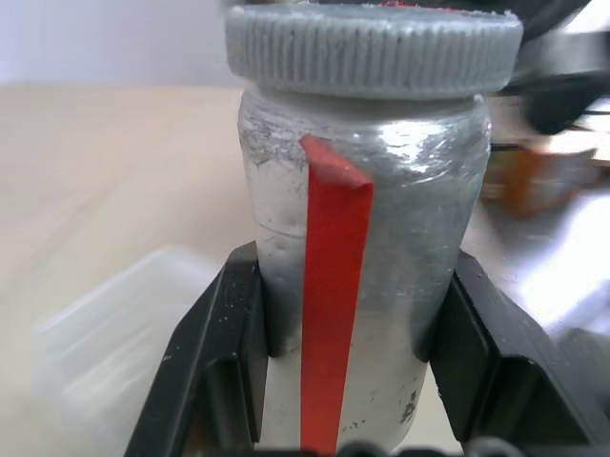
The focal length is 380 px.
How much distance separates the camera from the silvery jar at (411, 210), in centimeters?
Answer: 5.9 cm
What's the distance to the surface at (472, 261) from the camera position, in centimeters?
Answer: 7.9 cm
More than 3 cm between the camera and the surface at (349, 276)? Return a boolean.
Answer: true
How long would a straight line from the silvery jar at (411, 210) to the surface at (399, 288) be, in centimeters?
Answer: 1.4 cm
Along the viewing direction, how far away is the surface at (426, 322), in centimeters?
Answer: 7.4 cm
Find the depth of the surface at (373, 350). I need it in centimeters.
Answer: 7.2 cm
What's the depth of the surface at (291, 237) in this frame, in centimeters?
Answer: 6.4 cm
